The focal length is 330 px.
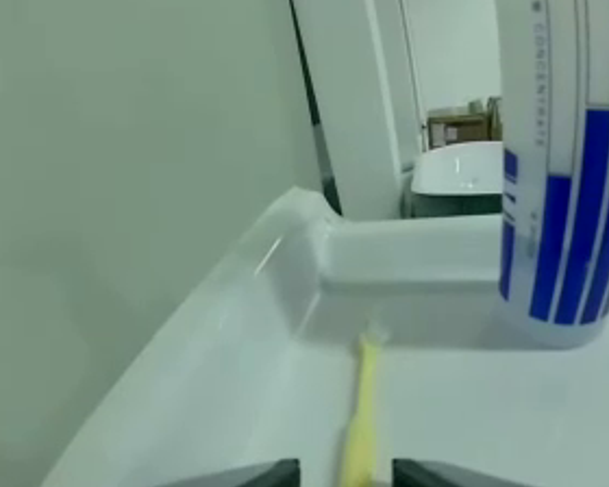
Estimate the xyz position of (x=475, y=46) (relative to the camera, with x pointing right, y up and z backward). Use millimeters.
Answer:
(1755, 2218, -3111)

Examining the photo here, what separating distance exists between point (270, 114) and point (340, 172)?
0.390m

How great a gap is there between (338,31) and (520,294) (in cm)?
99.1

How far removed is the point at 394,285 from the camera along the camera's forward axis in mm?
204

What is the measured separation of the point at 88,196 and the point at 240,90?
1.308 ft

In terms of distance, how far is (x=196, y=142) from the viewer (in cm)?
49.5

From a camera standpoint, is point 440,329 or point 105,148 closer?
point 440,329

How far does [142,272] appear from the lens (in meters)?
0.376

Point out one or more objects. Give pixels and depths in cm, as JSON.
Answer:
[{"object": "spray bottle", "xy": [570, 70], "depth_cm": 8.2}]

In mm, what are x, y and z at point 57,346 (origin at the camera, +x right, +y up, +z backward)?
(-228, -84, -260)

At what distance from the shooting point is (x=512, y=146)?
0.374 ft

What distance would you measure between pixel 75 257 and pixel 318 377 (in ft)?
0.907

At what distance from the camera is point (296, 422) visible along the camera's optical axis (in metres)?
0.135

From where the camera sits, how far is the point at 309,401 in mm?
145

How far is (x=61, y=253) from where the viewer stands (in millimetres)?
285

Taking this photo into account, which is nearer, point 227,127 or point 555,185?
point 555,185

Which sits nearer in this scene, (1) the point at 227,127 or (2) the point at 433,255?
(2) the point at 433,255

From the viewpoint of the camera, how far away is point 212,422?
0.115 meters
